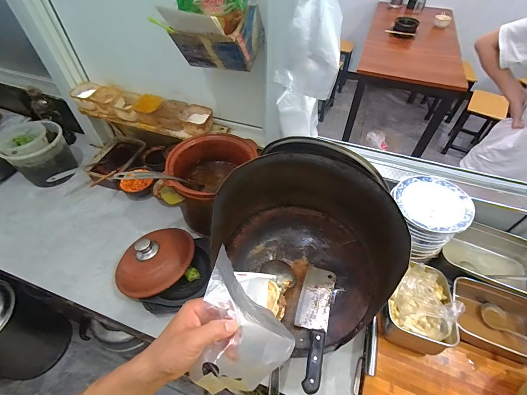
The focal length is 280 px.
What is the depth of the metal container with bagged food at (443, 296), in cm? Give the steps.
Endpoints: (420, 264), (420, 353)
Actual span ≈ 20.3 cm
Apparent span = 353 - 264 = 89 px
Distance = focal length * actual span / apparent span = 280 * 20.3 / 89 = 63.9 cm
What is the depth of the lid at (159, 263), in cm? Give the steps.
Endpoints: (118, 289), (190, 235)
Actual span ≈ 23.4 cm
Apparent span = sqrt((190 - 118)^2 + (289 - 235)^2) = 90 px
Distance = focal length * actual span / apparent span = 280 * 23.4 / 90 = 72.8 cm
